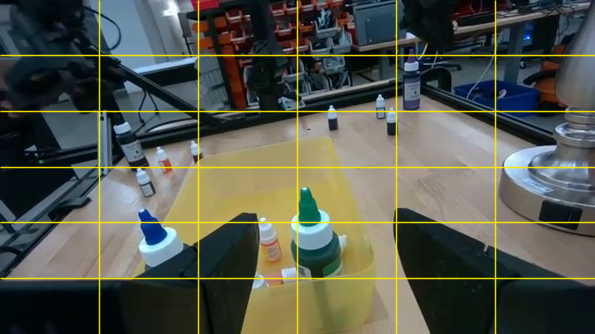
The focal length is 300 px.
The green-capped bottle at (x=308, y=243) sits 90 millimeters from the gripper's fingertips.
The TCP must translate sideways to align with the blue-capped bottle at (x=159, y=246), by 108 millimeters to the left.
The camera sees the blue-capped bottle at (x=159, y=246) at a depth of 209 millimeters.
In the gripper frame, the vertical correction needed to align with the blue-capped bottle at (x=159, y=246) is 68 millimeters down.
